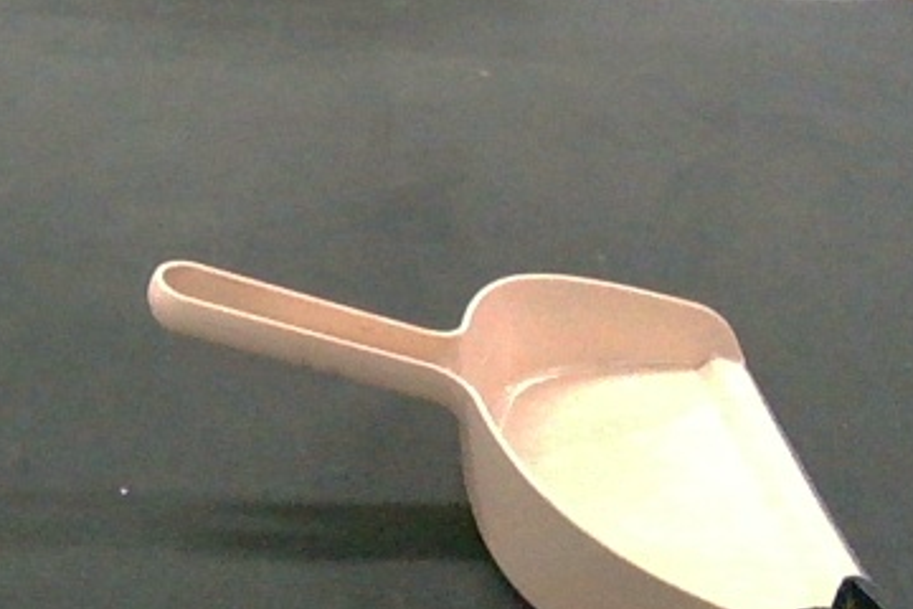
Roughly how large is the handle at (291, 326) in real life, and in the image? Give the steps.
Real size ≈ 11.2 cm
Endpoints: (151, 288), (449, 370)
Size in the image = √((449 - 151)² + (370 - 288)²) = 309 px
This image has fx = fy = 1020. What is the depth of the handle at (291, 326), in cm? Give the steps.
Distance = focal length · real size / size in the image = 1020 · 11.2 / 309 = 37.0 cm
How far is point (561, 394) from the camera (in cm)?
48.2
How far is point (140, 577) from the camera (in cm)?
37.5
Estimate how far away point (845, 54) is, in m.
1.108
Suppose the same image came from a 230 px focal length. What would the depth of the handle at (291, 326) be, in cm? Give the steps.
Distance = focal length · real size / size in the image = 230 · 11.2 / 309 = 8.3 cm
